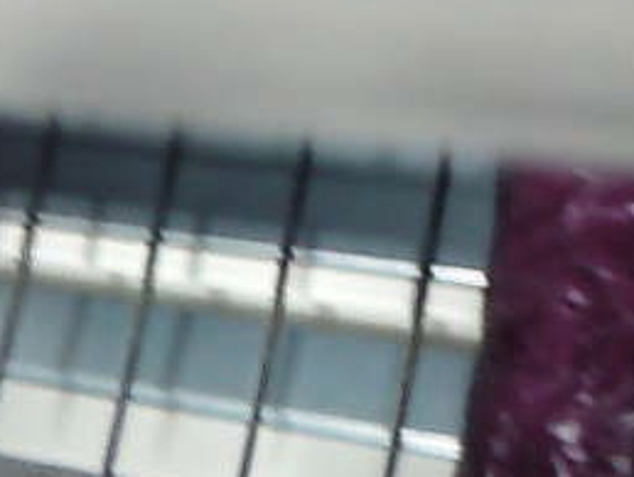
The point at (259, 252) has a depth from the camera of 23 cm.
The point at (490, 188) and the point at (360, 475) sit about 7 cm from each other.
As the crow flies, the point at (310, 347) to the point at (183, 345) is 3 cm.
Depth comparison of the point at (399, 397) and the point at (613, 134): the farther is the point at (399, 397).
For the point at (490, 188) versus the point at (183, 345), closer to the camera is the point at (490, 188).
